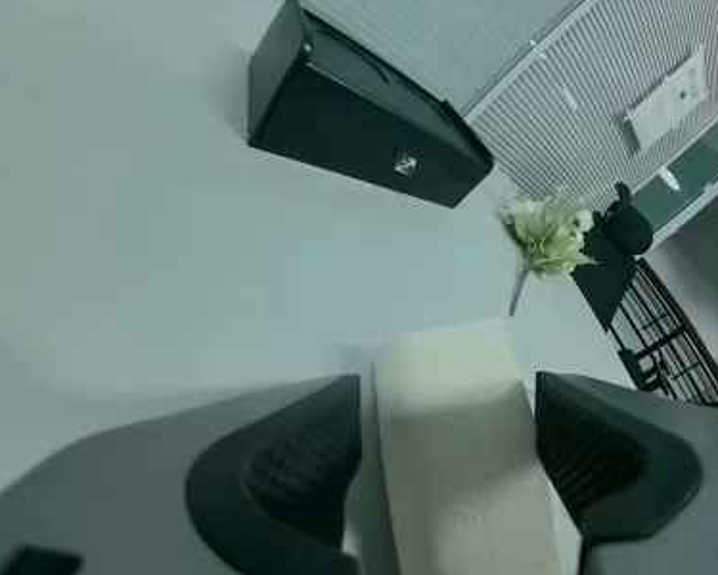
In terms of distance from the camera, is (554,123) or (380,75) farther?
(554,123)

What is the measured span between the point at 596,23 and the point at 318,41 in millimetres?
986

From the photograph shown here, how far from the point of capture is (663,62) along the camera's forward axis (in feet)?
1.614

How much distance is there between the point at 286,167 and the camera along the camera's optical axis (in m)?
0.204

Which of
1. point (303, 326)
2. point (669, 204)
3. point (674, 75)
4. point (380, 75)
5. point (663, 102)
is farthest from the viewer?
point (669, 204)

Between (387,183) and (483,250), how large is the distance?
145 millimetres

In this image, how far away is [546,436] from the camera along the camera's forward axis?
7.7 centimetres

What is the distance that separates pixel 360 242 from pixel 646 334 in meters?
3.231

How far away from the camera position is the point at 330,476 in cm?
8.1

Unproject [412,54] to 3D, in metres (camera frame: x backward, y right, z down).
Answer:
(-0.622, 0.106, -0.620)

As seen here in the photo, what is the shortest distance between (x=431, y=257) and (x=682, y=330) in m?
2.893

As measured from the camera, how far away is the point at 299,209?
19.1 cm

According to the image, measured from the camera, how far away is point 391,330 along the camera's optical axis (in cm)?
17.9

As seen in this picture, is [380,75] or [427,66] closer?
[380,75]

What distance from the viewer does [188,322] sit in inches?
4.81

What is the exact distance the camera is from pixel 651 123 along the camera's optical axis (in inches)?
28.37

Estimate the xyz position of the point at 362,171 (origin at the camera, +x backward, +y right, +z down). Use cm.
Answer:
(-24.1, 0.0, -9.9)

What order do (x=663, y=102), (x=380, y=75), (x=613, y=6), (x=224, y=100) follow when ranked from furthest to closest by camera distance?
(x=663, y=102)
(x=613, y=6)
(x=380, y=75)
(x=224, y=100)

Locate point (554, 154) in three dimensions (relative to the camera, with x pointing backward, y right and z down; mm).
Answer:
(-888, 755, -524)

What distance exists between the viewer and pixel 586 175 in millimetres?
989

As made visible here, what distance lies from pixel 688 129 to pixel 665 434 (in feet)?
6.335

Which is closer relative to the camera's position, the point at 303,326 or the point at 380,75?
the point at 303,326

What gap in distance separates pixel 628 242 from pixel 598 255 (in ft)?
0.626
